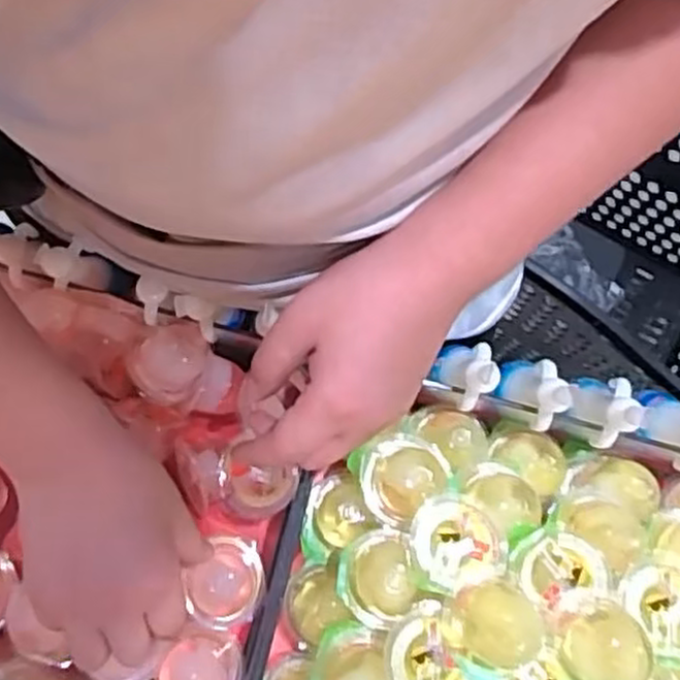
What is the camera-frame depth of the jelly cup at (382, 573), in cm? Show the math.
Opposite edges: (377, 529), (377, 629)
Real size parallel to the image plane ≈ 5.9 cm
Apparent size = 629 − 529 = 100 px
Focal length ≈ 770 px
Distance = focal length × real size ÷ apparent size = 770 × 5.9 ÷ 100 = 45.4 cm
